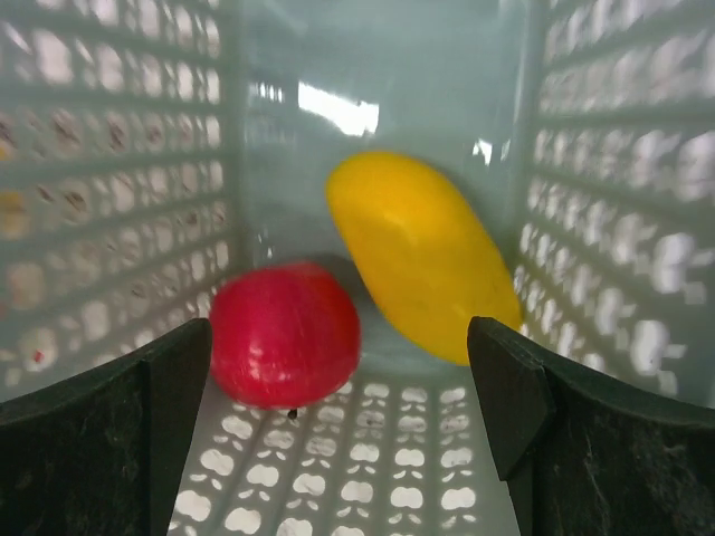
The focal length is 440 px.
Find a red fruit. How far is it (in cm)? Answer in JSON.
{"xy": [285, 335], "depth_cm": 19.6}
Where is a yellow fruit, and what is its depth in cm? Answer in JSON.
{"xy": [425, 257], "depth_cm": 20.0}
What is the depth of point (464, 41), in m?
0.224
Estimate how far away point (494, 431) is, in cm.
12.2
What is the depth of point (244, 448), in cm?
21.1
